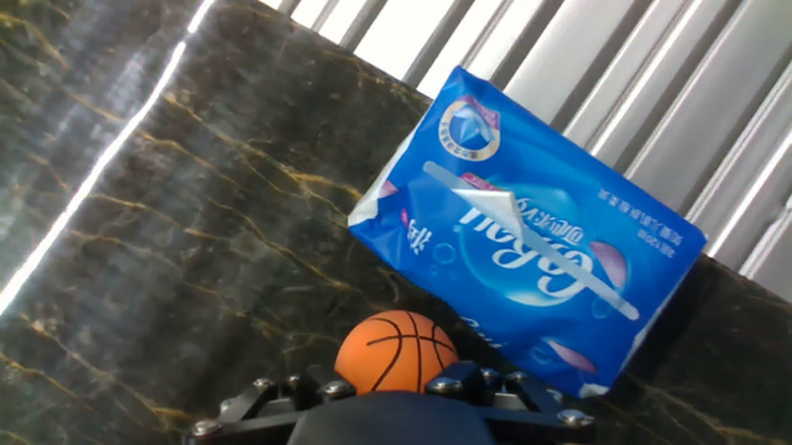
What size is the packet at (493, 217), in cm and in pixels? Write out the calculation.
Real size: about 13.7 cm
Endpoints: (397, 151), (650, 326)
Size in pixels = sqrt((650 - 397)^2 + (326 - 151)^2) = 308 px
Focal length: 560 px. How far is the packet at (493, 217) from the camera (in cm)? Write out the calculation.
Distance = focal length * real size / size in pixels = 560 * 13.7 / 308 = 24.9 cm
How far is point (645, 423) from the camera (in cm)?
29.0
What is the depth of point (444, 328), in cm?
29.7
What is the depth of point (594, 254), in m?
0.24
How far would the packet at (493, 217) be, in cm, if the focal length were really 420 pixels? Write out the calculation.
Distance = focal length * real size / size in pixels = 420 * 13.7 / 308 = 18.7 cm
